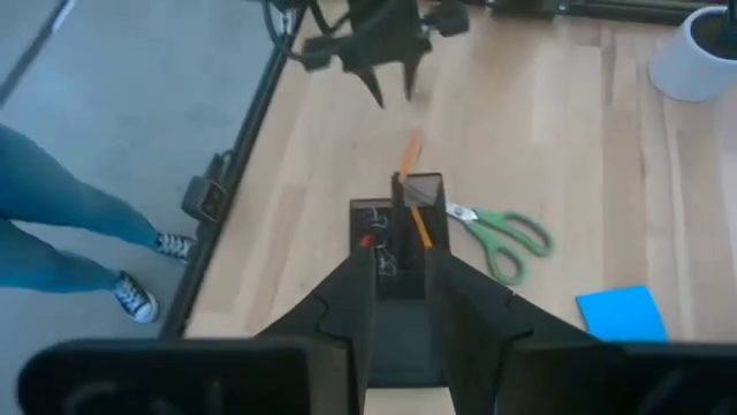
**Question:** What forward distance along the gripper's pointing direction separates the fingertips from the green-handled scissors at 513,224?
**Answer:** 0.330 m

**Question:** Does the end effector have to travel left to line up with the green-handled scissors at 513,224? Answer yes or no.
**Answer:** no

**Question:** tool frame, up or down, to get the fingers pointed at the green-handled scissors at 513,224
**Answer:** down

